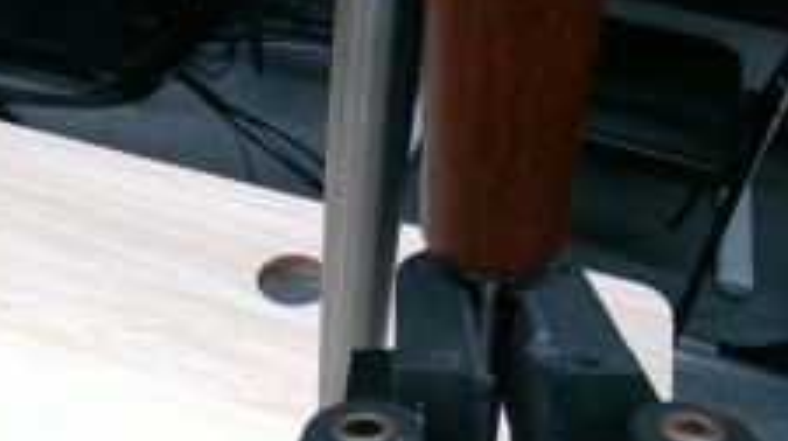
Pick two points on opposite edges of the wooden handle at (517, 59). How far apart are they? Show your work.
True size ≈ 1.8 cm
Endpoints: (426, 57), (594, 62)
Apparent size = √((594 − 426)² + (62 − 57)²) = 168 px
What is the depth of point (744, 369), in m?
1.362
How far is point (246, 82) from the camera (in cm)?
198.2
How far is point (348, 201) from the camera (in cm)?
17.5
